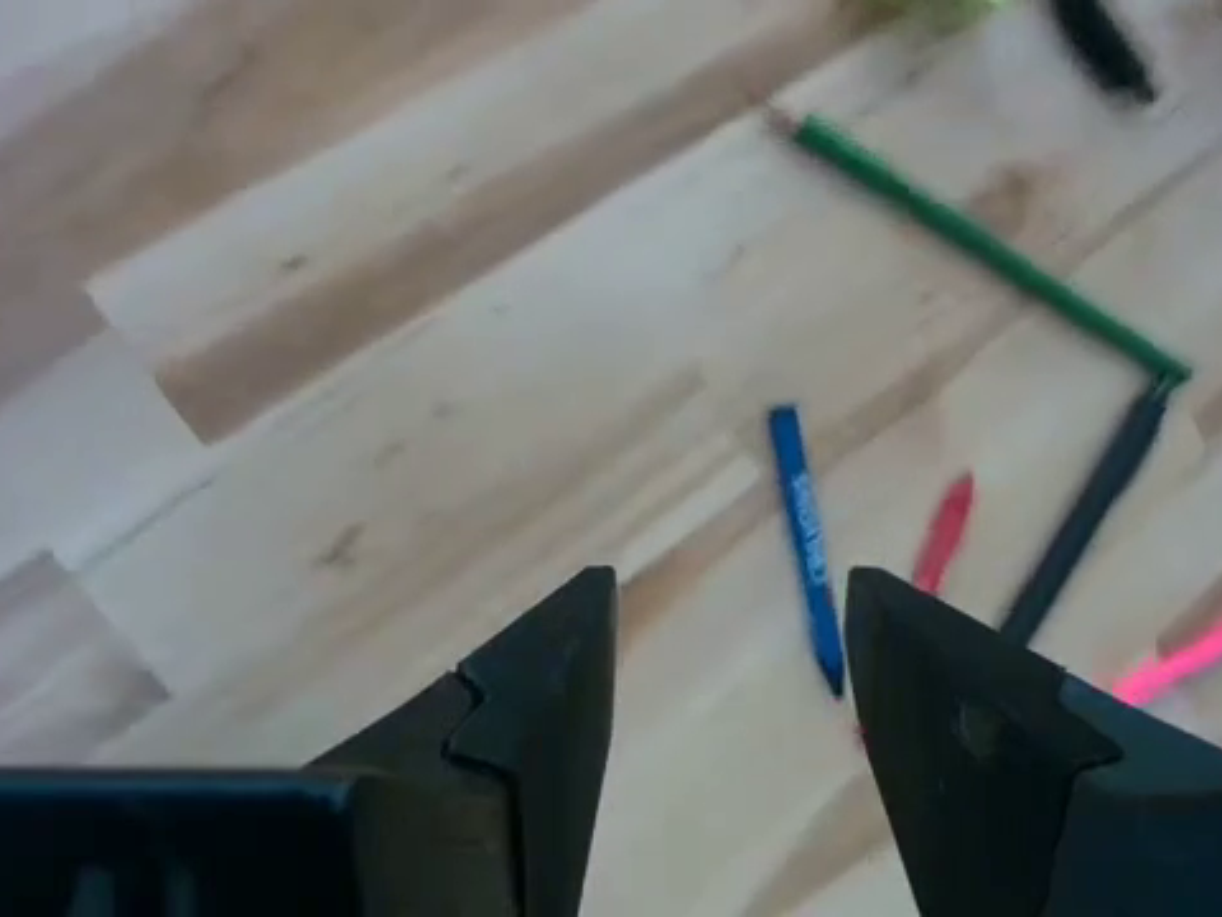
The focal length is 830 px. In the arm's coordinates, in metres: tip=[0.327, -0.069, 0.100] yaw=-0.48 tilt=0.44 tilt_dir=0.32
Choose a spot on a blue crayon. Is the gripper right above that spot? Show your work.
Blue crayon: pixel (805, 541)
Spot straight below the gripper: (571, 522)
Error right in the picture ≈ 0.069 m
Error up in the picture ≈ -0.008 m
Picture right, in the arm's axes = (cos(yaw), sin(yaw)) = (cos(-0.48), sin(-0.48)) = (0.887, -0.462)
Picture up, in the arm's axes = (-sin(yaw), cos(yaw)) = (0.462, 0.887)
Move = error right × picture right + error up × picture up = 0.069 × (0.887, -0.462) + (-0.008) × (0.462, 0.887) = (0.058, -0.039) m
New position = tip + move = (0.327, -0.069) + (0.058, -0.039) = (0.385, -0.108) m
Length of the move = √(0.058² + (-0.039)²) = 0.070 m
Lined up (within 0.02 m)? 0.070 ≥ 0.02, so no
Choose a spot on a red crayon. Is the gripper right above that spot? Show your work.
Red crayon: pixel (945, 531)
Spot straight below the gripper: (571, 522)
Error right in the picture ≈ 0.119 m
Error up in the picture ≈ -0.008 m
Picture right, in the arm's axes = (cos(yaw), sin(yaw)) = (cos(-0.48), sin(-0.48)) = (0.887, -0.462)
Picture up, in the arm's axes = (-sin(yaw), cos(yaw)) = (0.462, 0.887)
Move = error right × picture right + error up × picture up = 0.119 × (0.887, -0.462) + (-0.008) × (0.462, 0.887) = (0.102, -0.062) m
New position = tip + move = (0.327, -0.069) + (0.102, -0.062) = (0.429, -0.131) m
Length of the move = √(0.102² + (-0.062)²) = 0.119 m
Lined up (within 0.02 m)? 0.119 ≥ 0.02, so no
